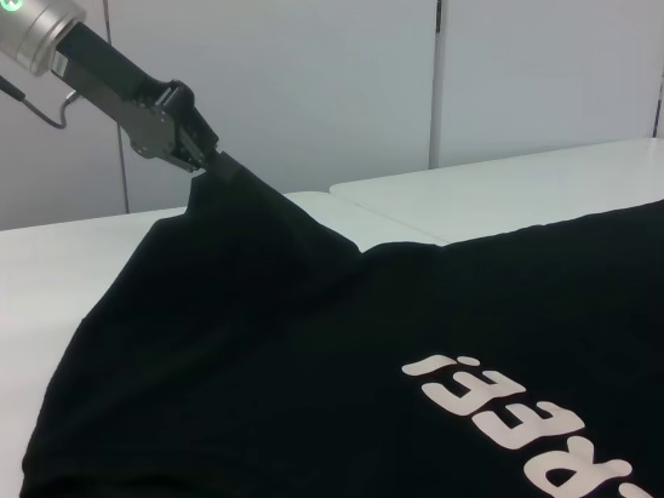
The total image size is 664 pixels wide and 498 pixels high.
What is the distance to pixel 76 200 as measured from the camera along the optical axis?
902 mm

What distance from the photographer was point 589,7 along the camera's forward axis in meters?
1.017

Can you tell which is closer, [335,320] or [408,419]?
[408,419]

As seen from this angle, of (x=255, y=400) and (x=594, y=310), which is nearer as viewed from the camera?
(x=255, y=400)

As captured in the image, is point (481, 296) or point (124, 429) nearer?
point (124, 429)

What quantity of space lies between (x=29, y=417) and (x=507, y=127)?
0.800 metres

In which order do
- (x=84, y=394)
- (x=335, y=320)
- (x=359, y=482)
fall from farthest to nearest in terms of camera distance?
(x=335, y=320)
(x=84, y=394)
(x=359, y=482)

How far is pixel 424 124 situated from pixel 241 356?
619mm

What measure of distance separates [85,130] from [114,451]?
60.4 centimetres

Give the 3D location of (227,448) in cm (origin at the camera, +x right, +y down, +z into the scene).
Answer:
(-5.1, 9.8, 35.9)

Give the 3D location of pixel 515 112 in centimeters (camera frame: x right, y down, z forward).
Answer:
(25.7, -19.2, 103.0)

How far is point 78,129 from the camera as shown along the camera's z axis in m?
0.874

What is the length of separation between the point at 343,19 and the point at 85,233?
409 millimetres

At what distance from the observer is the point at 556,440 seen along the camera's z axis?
367 mm

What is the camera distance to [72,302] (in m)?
0.545

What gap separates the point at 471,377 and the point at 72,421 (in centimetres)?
21.9

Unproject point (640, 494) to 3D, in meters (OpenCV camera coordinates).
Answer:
(0.138, 0.110, 0.328)

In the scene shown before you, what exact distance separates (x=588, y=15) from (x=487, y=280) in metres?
0.612

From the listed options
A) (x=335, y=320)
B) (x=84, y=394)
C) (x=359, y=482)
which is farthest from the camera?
(x=335, y=320)

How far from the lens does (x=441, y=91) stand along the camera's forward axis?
0.976 m

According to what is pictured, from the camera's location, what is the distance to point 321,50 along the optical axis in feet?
2.952

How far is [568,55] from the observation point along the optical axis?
103.1 cm

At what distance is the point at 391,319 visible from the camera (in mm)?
500
